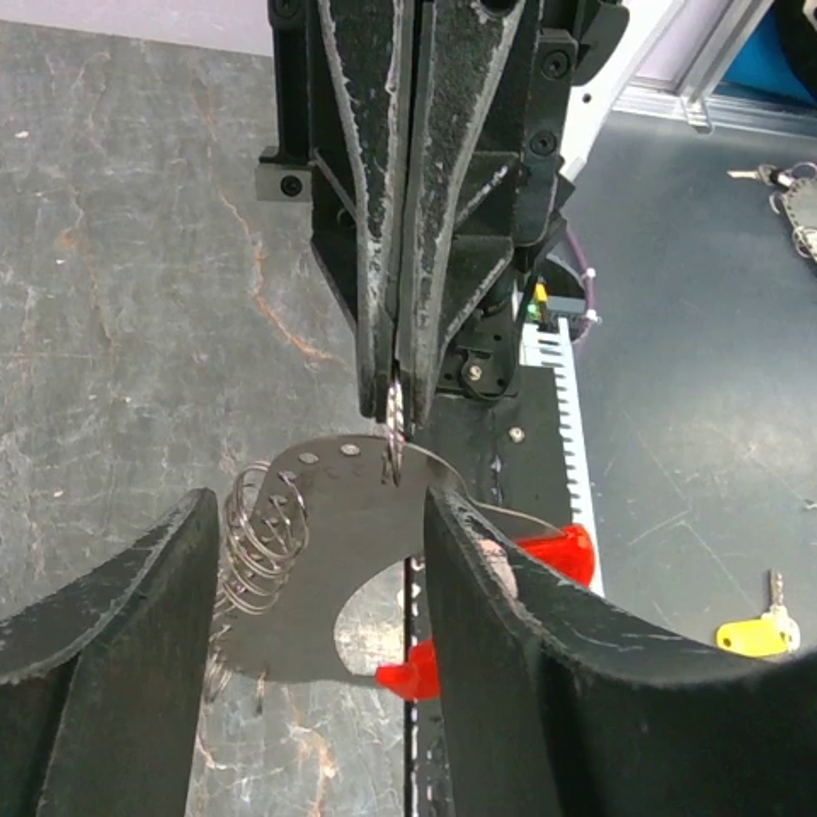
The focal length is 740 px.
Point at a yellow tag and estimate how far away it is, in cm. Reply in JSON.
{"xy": [749, 637], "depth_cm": 46.8}
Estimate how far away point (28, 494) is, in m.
0.465
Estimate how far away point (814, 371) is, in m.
0.592
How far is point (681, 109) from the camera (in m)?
0.740
